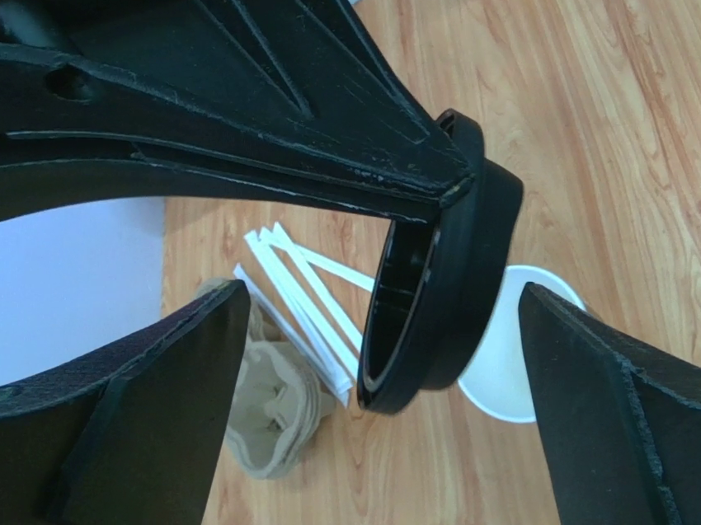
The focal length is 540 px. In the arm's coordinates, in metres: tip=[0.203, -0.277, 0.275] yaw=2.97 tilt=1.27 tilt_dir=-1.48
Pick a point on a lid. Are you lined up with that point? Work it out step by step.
Lid: pixel (435, 291)
Where the gripper would land, going straight down: (656, 357)
Error right in the picture ≈ 0.031 m, after correcting for the viewing angle (in raw pixels, the point is left of the landing spot)
Error up in the picture ≈ -0.004 m
Picture right, in the arm's axes = (cos(yaw), sin(yaw)) = (cos(2.97), sin(2.97)) = (-0.985, 0.171)
Picture up, in the arm's axes = (-sin(yaw), cos(yaw)) = (-0.171, -0.985)
Move = error right · picture right + error up · picture up = 0.031 · (-0.985, 0.171) + (-0.004) · (-0.171, -0.985) = (-0.030, 0.009) m
Target = tip + move = (0.203, -0.277) + (-0.030, 0.009) = (0.173, -0.268) m
Length of the move = √((-0.030)² + 0.009²) = 0.031 m
Lined up (within 0.02 m)? 0.031 ≥ 0.02, so no
